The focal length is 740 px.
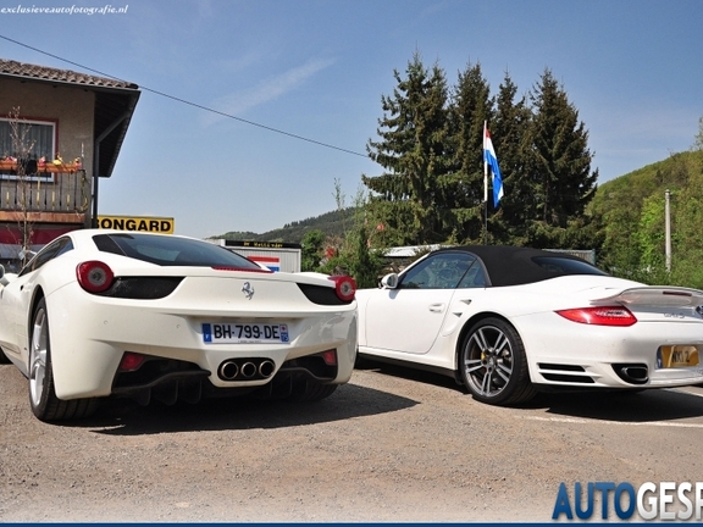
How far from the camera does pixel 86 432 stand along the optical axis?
4217mm

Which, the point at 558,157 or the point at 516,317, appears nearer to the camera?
the point at 516,317

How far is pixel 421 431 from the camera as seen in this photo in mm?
4509

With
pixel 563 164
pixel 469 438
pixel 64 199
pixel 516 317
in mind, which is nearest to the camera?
pixel 469 438

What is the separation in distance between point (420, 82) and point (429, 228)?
7.31 meters

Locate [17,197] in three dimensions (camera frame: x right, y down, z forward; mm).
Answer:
(-6964, -1388, 15470)

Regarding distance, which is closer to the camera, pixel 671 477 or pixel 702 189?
pixel 671 477

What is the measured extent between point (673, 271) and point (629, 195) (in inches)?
2487

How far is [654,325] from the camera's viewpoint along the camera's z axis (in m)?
5.22

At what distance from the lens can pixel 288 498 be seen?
320cm

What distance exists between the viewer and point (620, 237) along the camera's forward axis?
53.5 m

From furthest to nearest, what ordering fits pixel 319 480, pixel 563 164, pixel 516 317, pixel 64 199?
pixel 563 164 → pixel 64 199 → pixel 516 317 → pixel 319 480

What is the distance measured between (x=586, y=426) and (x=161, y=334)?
113 inches

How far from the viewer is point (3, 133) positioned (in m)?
16.4

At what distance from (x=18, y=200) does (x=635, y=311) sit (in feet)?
44.3

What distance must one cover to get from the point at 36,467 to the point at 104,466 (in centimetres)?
31

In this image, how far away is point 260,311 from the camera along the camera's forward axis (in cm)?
440

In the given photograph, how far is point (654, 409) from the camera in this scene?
5762 mm

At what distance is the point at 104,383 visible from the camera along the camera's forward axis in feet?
13.2

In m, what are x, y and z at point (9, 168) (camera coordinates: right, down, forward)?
(-7.09, -1.96, 15.35)

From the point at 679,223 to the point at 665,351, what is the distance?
130 feet

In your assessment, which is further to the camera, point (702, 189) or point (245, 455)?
point (702, 189)

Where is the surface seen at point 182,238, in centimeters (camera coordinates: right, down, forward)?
(-125, -18, 545)
